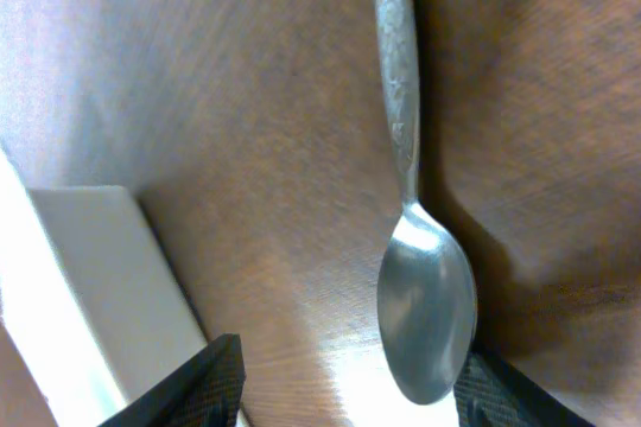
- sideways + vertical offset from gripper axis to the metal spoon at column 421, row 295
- Right 0.7in, up 0.7in.
